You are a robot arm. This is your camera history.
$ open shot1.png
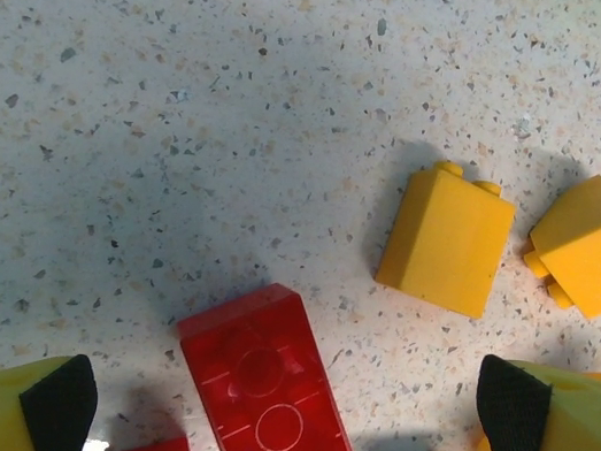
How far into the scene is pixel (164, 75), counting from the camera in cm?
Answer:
around 12.4 cm
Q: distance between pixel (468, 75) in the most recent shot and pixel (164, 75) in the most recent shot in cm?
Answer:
around 10.2 cm
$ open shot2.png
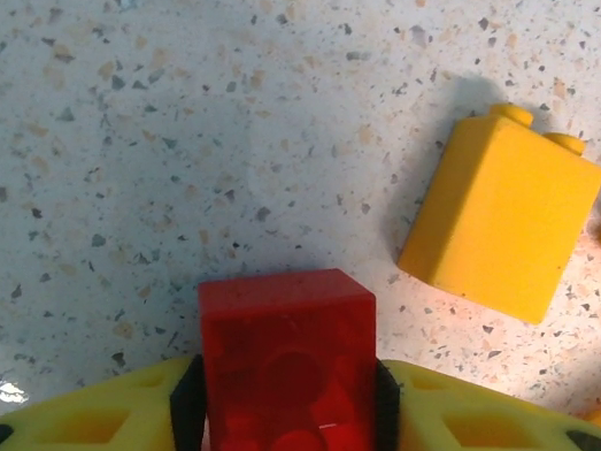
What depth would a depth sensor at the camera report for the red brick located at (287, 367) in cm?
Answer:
around 8.3 cm
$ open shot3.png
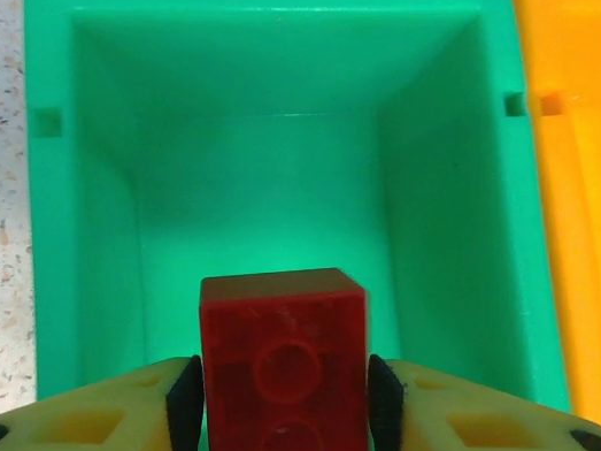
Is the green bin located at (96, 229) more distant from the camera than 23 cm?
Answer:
nope
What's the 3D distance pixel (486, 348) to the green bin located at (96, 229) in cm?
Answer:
around 10.8 cm
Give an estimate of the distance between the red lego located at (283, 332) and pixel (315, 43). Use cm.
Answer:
around 8.2 cm
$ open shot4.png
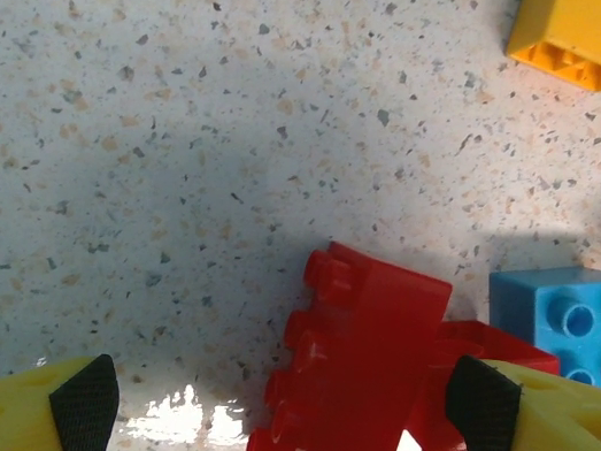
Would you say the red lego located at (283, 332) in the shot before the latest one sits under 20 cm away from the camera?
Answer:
yep
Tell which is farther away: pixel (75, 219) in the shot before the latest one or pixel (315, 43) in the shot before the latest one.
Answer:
pixel (315, 43) in the shot before the latest one
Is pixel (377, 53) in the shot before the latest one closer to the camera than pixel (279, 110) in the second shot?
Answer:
nope
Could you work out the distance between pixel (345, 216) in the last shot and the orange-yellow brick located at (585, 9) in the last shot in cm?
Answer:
around 7.9 cm
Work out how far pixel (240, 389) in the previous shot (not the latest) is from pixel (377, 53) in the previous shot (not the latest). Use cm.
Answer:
around 10.2 cm
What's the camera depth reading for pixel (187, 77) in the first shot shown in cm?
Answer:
around 12.6 cm
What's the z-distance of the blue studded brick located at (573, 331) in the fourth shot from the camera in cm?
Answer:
around 11.2 cm
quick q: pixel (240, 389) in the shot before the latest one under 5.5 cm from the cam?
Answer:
nope
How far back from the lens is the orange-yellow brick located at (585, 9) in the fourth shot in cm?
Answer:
around 11.3 cm
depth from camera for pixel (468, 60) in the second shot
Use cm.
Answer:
around 10.6 cm
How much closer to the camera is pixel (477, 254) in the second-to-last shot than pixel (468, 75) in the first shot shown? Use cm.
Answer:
3.1 cm
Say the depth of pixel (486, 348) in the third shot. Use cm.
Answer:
around 12.4 cm
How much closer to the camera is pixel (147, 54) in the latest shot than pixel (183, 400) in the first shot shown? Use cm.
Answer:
2.0 cm
